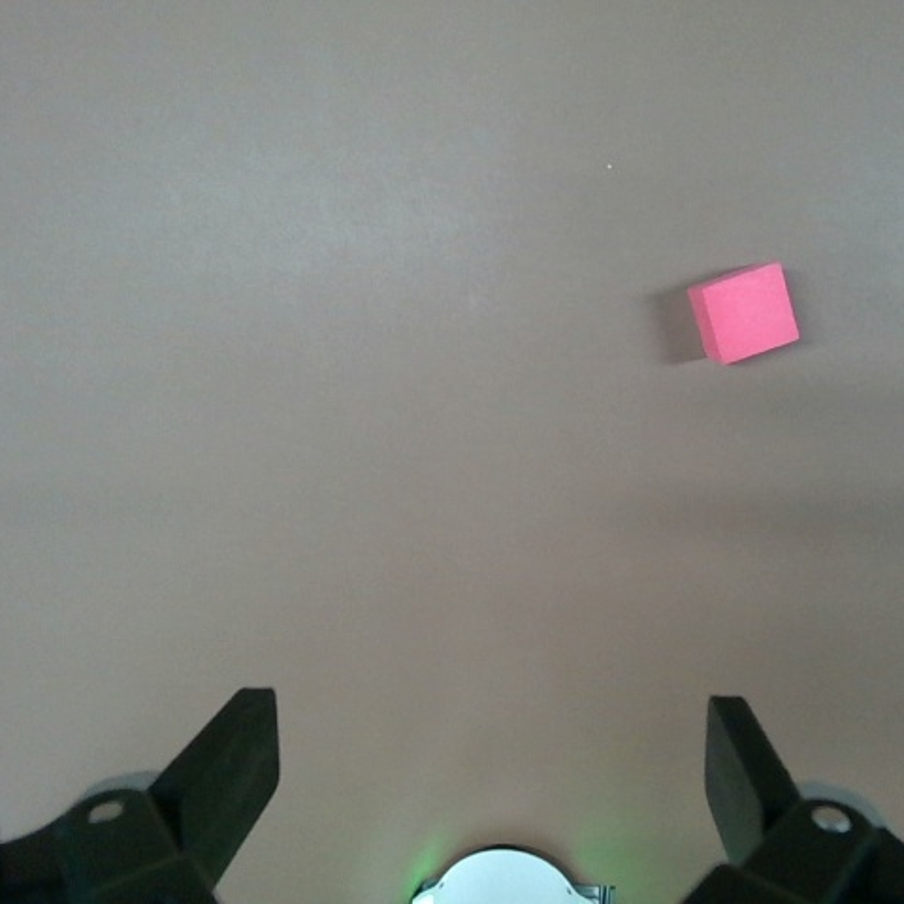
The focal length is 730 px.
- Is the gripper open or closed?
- It is open.
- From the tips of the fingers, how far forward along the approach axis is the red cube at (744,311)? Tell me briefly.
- About 0.387 meters.
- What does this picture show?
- A pink cube sits on a plain grey-brown surface, with two dark gripper fingers and a rounded white part at the bottom edge.
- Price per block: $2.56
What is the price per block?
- The price per block is $2.56.
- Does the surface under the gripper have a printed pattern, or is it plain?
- The surface is plain, with no printed pattern.
